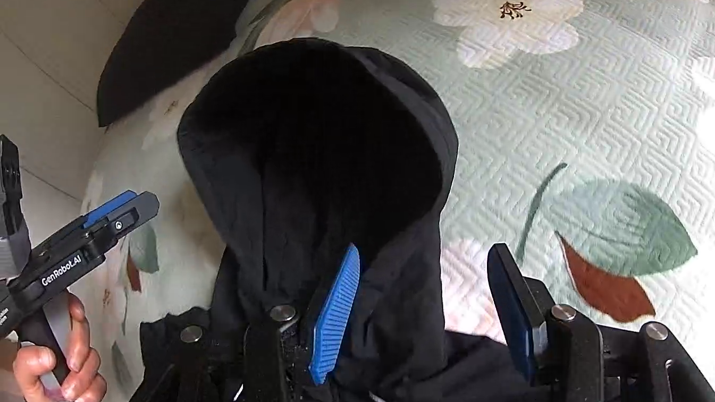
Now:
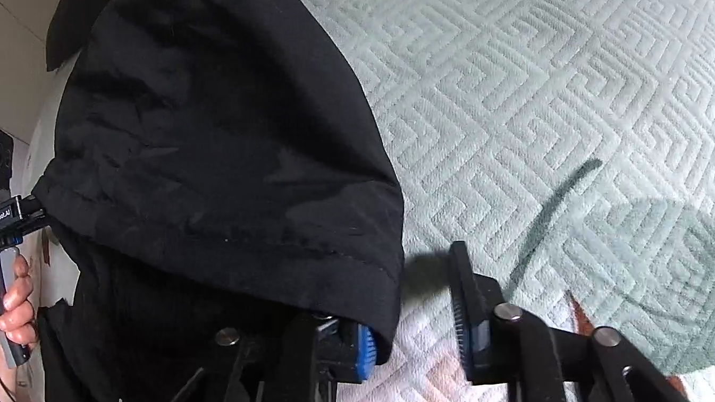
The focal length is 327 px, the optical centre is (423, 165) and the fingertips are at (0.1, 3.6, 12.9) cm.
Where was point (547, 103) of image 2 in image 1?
[535, 136]
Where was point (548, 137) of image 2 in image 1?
[536, 154]
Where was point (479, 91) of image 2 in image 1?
[497, 134]
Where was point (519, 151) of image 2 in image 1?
[522, 163]
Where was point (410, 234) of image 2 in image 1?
[471, 211]
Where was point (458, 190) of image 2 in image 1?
[493, 186]
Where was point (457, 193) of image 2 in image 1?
[493, 188]
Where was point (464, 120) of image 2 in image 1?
[491, 151]
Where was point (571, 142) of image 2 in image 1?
[549, 156]
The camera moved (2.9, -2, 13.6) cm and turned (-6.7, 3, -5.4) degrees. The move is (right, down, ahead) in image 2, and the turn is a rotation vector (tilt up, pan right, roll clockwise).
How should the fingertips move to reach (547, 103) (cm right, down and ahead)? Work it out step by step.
Same point in image 1: (535, 136)
Lens distortion: small
With the camera's turn undone = (535, 136) rotated by (6.7, -3, 5.4) degrees = (522, 108)
Shift in x = 522 - 547 = -25 px
Pixels from centre = 522 - 423 = 99 px
Depth = (focal length · move right - pixels from centre · move ahead) / shift = (327 · 2.9 - 99 · 13.6) / (-25) = (948.3 - 1346.4) / (-25) = -398.1 / (-25) = 15.9 cm
Right of the camera ≈ 6.4 cm
Down from the camera ≈ -3.3 cm
Offset = (right, down, depth) - fingertips = (6.4, -3.3, 15.9) - (0.1, 3.6, 12.9) = (6.3, -6.9, 3.0) cm
Would closing now pinch that exact spot? no
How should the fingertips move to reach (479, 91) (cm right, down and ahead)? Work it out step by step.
Same point in image 1: (497, 134)
Lens distortion: too large to triangulate
Depth ≈ 16.0 cm
Right of the camera = (x - centre x) · depth / focal length = (479 - 423) · 16.0 / 327 = 2.7 cm
Down from the camera = (y - centre y) · depth / focal length = (91 - 165) · 16.0 / 327 = -3.6 cm
Offset = (right, down, depth) - fingertips = (2.7, -3.6, 16.0) - (0.1, 3.6, 12.9) = (2.6, -7.2, 3.1) cm
Would closing now pinch that exact spot? no
